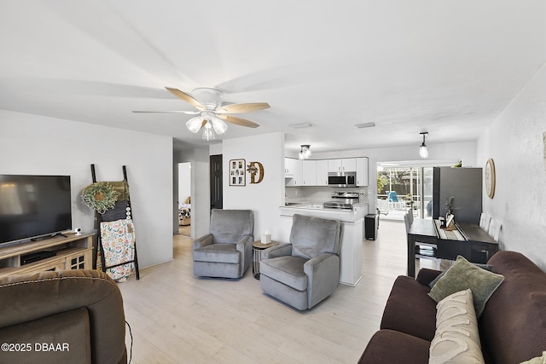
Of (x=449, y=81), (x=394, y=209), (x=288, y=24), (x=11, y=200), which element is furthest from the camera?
(x=394, y=209)

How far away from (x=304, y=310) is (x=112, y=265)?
9.15 ft

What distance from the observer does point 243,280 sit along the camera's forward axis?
361 centimetres

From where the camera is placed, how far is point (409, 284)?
91.0 inches

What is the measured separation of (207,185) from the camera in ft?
20.4

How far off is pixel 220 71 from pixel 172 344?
2429mm

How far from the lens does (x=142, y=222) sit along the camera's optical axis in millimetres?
4172

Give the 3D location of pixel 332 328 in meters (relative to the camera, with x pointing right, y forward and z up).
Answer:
(0.60, 2.45, -1.49)

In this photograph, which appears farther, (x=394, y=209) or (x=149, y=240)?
(x=394, y=209)

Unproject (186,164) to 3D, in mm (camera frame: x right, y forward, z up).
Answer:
(-3299, 9195, 650)

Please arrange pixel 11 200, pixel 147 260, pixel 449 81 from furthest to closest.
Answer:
pixel 147 260
pixel 11 200
pixel 449 81

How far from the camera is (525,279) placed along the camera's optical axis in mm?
1451

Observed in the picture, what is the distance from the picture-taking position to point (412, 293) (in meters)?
2.12

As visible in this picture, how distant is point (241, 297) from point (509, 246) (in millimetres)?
3042

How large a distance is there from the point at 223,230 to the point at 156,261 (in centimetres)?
142

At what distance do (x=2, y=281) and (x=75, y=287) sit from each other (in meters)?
0.19

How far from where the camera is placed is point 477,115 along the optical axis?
10.4 feet

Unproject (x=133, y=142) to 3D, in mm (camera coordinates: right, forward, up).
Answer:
(-2332, 4035, 656)

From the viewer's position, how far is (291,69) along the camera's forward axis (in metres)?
1.85

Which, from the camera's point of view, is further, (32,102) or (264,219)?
(264,219)

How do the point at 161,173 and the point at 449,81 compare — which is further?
the point at 161,173

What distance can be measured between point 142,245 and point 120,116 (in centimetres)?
223

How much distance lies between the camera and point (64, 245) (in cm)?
318
